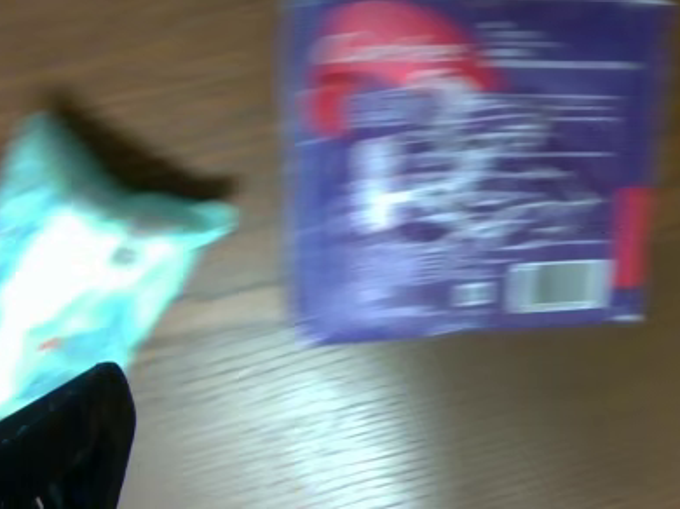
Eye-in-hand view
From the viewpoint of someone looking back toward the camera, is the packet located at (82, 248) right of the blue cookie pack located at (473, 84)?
yes
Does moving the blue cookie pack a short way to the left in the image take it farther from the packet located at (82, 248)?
no
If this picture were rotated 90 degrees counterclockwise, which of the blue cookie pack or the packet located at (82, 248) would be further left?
the blue cookie pack
